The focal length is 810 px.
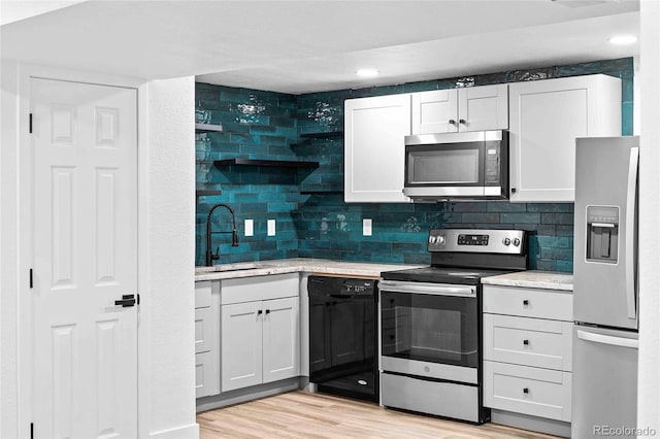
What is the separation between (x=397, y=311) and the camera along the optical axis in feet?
17.9

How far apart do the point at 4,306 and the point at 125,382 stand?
82cm

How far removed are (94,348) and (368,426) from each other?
185cm

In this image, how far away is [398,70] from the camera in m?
5.59

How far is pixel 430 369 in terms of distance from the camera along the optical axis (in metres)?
5.27

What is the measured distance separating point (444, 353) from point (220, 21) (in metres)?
3.04

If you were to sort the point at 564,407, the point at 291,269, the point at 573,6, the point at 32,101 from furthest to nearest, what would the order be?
the point at 291,269, the point at 564,407, the point at 32,101, the point at 573,6

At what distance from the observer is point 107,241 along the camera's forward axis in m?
4.21

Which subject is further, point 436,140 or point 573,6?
point 436,140

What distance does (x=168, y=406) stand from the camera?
4.55m

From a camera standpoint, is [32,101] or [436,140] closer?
[32,101]

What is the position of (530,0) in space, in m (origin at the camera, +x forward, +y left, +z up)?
(2.60, -0.65, 0.71)

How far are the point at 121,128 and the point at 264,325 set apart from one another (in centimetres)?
204

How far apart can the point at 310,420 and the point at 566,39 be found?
2.83m

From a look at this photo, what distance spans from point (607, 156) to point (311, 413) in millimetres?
2546

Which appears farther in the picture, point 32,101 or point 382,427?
point 382,427

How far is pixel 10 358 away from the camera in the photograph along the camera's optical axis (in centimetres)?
386

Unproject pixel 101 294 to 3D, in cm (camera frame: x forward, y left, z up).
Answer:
(418, 119, -39)

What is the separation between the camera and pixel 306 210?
268 inches

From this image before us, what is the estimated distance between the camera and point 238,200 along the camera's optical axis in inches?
249

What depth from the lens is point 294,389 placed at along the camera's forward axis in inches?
241

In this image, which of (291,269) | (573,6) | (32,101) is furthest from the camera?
(291,269)

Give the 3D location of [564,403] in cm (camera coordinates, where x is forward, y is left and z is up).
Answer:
(476, -139, -109)
